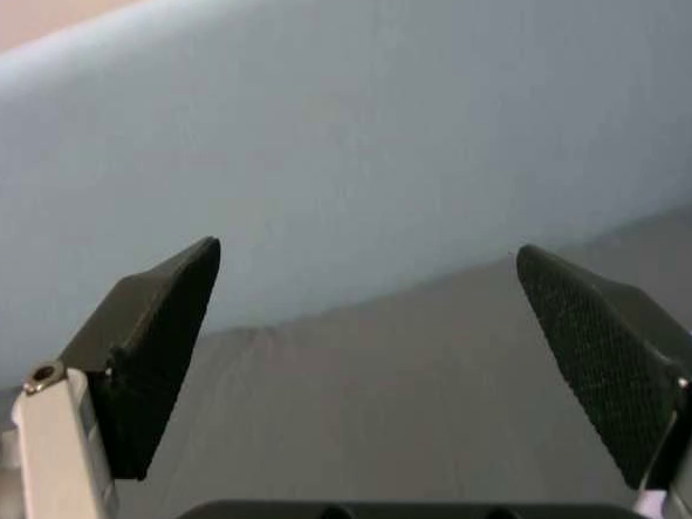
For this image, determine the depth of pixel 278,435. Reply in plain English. Pixel 278,435 is at a depth of 39.6 cm.
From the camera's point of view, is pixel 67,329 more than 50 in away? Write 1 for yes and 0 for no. 0
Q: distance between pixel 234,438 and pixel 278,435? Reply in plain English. Pixel 278,435 lies at a distance from pixel 234,438 of about 5.0 cm.
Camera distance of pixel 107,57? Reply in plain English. The camera is separated from pixel 107,57 by 44.6 cm.
